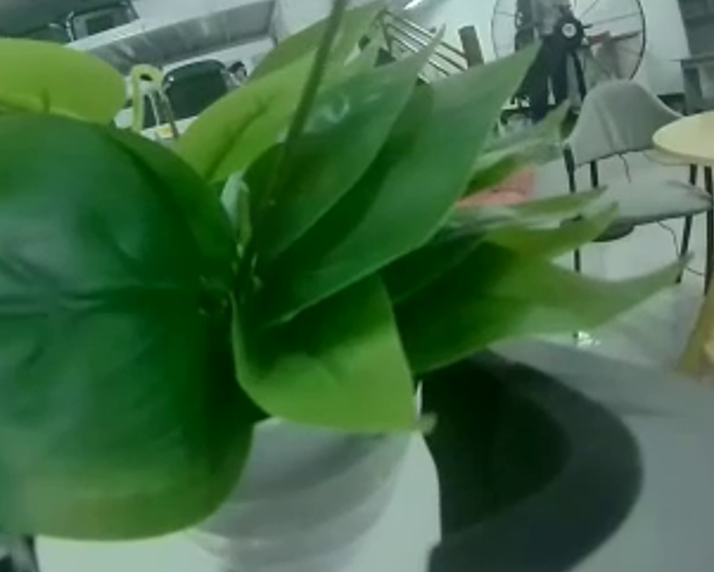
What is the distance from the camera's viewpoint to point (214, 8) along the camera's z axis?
0.918m

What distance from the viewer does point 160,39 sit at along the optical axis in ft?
3.374

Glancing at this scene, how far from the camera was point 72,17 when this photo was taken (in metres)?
0.810

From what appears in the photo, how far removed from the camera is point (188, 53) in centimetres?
135.8

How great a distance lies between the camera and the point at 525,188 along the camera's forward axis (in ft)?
4.414
